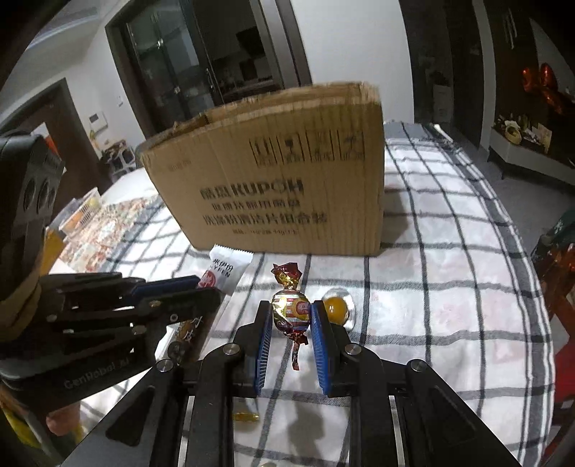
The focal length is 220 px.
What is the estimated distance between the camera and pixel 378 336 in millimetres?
162

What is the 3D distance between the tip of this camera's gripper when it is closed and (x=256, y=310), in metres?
0.089

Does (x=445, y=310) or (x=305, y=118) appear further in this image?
(x=445, y=310)

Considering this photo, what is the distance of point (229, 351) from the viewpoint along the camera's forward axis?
7.7 cm

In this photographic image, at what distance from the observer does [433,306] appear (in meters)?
0.164

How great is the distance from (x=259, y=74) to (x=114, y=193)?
131.76 inches

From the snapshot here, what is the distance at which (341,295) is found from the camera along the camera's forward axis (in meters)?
0.197

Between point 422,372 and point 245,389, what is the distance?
0.206 ft

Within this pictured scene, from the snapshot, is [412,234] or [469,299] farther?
[412,234]

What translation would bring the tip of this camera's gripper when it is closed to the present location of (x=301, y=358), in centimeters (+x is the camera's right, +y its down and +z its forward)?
(0.7, 5.4, 3.6)

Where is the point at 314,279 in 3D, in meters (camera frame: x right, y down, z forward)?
(0.024, 0.031, 0.217)

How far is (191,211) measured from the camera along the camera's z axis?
0.225 metres

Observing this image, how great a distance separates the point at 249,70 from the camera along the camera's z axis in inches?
109.54

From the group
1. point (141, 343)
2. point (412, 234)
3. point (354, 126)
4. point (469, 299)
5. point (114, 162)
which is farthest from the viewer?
point (114, 162)

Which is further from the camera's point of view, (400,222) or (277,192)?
(400,222)

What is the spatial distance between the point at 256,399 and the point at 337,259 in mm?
155

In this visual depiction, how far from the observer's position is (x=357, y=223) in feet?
0.611

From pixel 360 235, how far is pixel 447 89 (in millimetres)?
3483

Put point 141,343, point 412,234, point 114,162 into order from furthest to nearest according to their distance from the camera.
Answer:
point 114,162 > point 412,234 > point 141,343

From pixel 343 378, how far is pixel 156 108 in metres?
2.241

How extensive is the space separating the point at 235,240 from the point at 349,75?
1.263 m

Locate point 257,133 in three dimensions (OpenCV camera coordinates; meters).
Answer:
(-0.024, -0.082, 0.142)

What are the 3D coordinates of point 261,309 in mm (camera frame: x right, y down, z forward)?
(-15, 32, 112)

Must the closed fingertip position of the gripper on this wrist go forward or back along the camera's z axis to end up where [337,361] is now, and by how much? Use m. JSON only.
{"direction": "back", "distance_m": 0.056}

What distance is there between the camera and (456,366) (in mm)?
121

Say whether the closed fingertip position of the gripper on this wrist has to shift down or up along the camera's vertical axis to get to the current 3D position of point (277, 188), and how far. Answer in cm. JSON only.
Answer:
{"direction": "up", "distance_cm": 8.5}

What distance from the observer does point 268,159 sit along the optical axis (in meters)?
0.158
